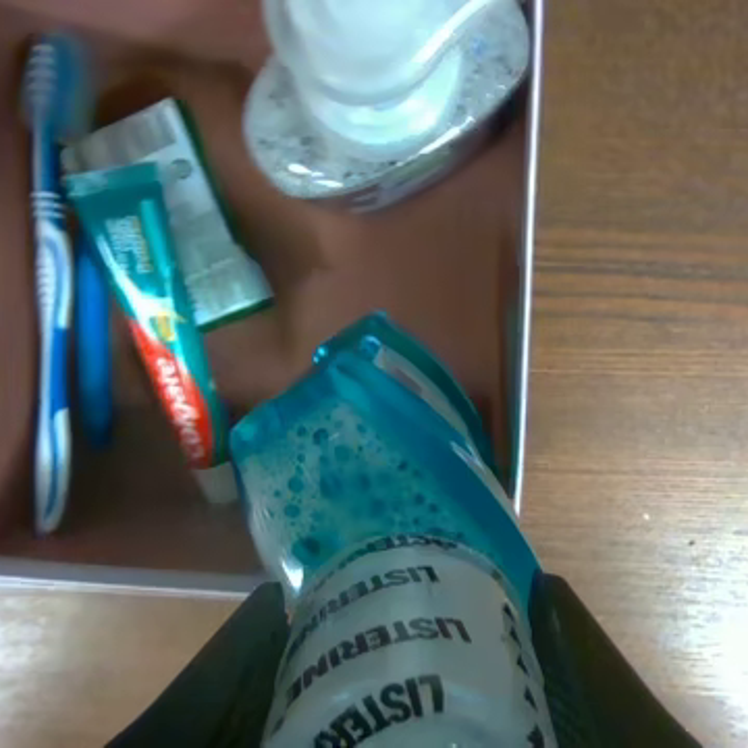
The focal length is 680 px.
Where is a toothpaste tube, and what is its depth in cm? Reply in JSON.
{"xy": [117, 196], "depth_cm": 23.6}
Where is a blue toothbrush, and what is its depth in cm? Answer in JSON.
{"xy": [57, 111], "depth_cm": 24.4}
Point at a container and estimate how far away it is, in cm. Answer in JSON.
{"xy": [431, 260], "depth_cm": 28.9}
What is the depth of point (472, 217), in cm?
28.4
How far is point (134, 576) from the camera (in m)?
0.229
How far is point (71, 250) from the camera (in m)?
0.257
